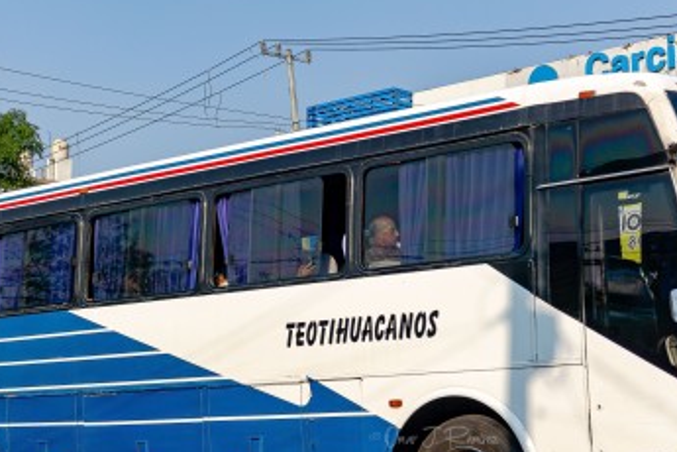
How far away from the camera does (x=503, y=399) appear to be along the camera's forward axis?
32.2 feet

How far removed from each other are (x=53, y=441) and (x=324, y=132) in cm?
463

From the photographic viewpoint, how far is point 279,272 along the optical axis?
11629 millimetres

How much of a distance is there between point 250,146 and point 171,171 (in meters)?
1.08

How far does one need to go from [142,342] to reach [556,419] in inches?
186

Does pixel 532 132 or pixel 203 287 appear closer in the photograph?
pixel 532 132

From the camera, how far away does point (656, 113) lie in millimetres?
9318

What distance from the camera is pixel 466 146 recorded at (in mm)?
10416

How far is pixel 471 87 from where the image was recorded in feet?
98.9

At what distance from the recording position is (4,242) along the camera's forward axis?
14.6 metres

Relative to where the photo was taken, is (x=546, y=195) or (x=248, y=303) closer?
(x=546, y=195)

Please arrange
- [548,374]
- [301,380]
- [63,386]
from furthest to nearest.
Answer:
[63,386], [301,380], [548,374]

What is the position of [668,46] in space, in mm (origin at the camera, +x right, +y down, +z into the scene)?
(6708, -3653, 27249)

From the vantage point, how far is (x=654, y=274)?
9.08m

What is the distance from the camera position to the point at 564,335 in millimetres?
9486

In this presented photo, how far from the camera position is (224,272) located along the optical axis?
12.2 metres

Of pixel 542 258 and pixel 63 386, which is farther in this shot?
pixel 63 386

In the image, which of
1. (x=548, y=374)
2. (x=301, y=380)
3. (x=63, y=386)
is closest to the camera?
(x=548, y=374)

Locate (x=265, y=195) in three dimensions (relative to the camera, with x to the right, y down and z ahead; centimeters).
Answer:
(-64, -27, 1189)

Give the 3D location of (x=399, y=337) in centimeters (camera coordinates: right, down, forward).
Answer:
(48, 87, 1056)

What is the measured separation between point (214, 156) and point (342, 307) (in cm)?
228

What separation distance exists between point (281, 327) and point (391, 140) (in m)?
1.89

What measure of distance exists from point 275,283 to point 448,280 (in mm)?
1934
